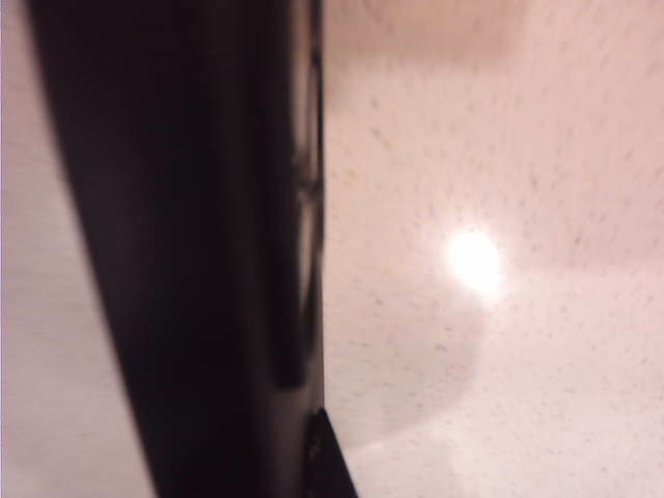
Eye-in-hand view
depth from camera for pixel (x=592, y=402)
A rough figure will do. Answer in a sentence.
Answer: It's 160 mm away.
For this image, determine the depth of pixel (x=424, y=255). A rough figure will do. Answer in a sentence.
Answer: Pixel (x=424, y=255) sits about 132 mm away.
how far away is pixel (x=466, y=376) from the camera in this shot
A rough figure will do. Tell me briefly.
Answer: Around 154 mm.
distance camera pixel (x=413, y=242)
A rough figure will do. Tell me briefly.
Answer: Approximately 130 mm.
